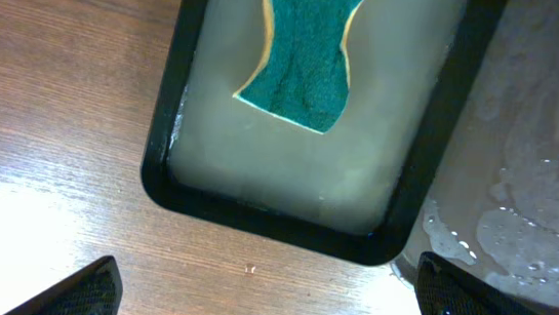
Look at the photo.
foreground pick, the spot at column 308, row 34 vs the spot at column 115, row 45 = the spot at column 308, row 34
the spot at column 310, row 292 depth from viewpoint = 281 millimetres
measured distance the spot at column 308, row 34 to the spot at column 310, row 292 = 205 millimetres
the spot at column 7, row 88 observed depth = 240 millimetres
